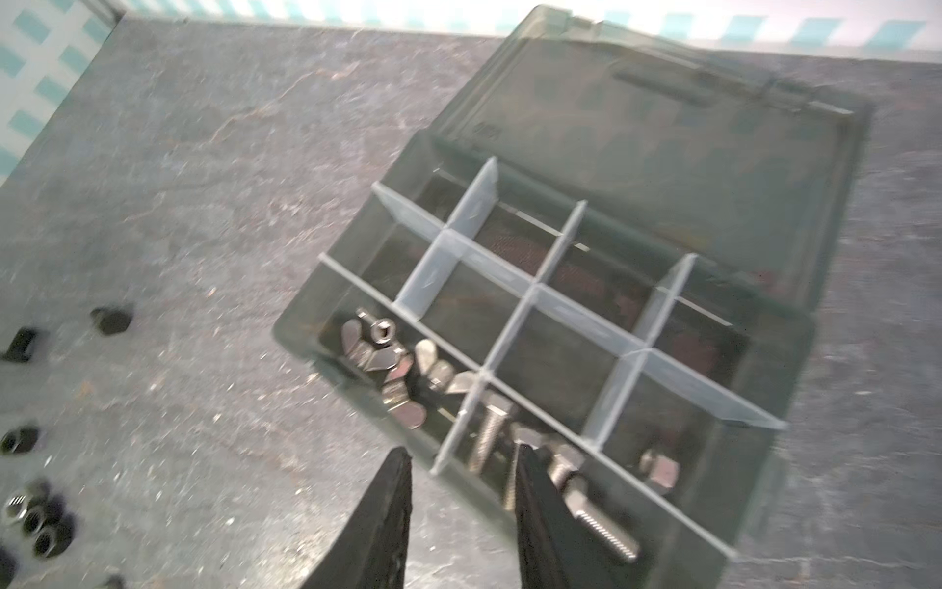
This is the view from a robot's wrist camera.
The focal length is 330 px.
If the gripper slid straight sideways into the silver nut located at (x=659, y=469), which side of the silver nut located at (x=659, y=469), as the camera sees it, would not take the hit, right or left? Answer: right
From the camera's perspective, should a hand pushing the silver screw located at (x=587, y=514) sideways toward the gripper start on its right or left side? Answer: right
Which side of the frame, right or left, is free of the silver nut located at (x=659, y=469)? Answer: left
